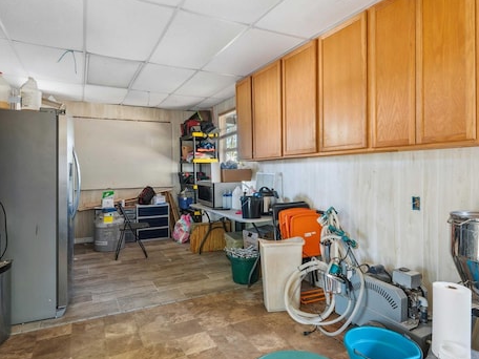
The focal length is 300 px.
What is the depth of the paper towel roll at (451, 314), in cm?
124.0
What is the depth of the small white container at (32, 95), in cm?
278.7
